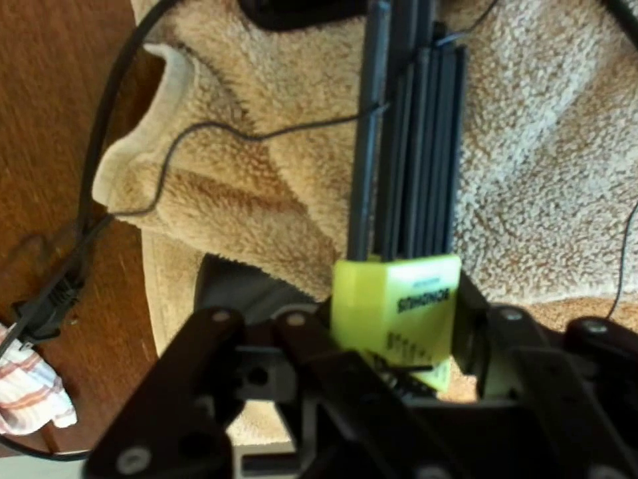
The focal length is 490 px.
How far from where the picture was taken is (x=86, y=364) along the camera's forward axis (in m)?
0.30

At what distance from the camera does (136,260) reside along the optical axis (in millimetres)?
256

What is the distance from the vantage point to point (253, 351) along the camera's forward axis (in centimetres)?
11.6

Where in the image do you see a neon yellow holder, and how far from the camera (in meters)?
(395, 299), 0.131 meters

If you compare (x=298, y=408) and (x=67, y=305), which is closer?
(x=298, y=408)

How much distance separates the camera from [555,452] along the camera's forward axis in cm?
7.8

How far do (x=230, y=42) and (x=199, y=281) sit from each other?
100 millimetres

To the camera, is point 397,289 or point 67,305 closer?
point 397,289

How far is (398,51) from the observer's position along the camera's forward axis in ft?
0.38

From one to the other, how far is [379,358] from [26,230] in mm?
194

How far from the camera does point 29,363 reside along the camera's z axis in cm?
28.9

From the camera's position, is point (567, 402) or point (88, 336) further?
point (88, 336)

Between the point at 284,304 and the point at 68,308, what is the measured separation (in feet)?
0.47

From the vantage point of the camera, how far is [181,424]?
0.09 metres

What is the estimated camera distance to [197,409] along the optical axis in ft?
0.30

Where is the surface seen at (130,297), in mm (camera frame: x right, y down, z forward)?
(-106, 32, 271)

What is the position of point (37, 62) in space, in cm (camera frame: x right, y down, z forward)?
(-11.0, -7.0, 19.0)

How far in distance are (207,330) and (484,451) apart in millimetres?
65
